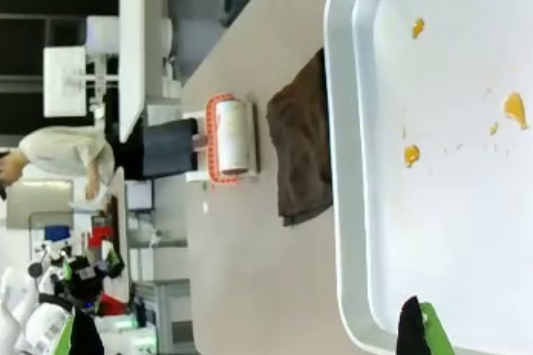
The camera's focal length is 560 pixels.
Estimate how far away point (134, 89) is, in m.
2.185
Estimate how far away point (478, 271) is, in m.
0.374
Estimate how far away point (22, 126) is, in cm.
588.6
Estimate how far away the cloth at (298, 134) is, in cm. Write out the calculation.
Actual size ~ 17.1 cm
Edge pixels: (295, 78), (304, 220)
Apparent size = sqrt((304 - 295)**2 + (220 - 78)**2) = 142 px
Depth = focal length * actual size / apparent size = 560 * 17.1 / 142 = 67.4 cm
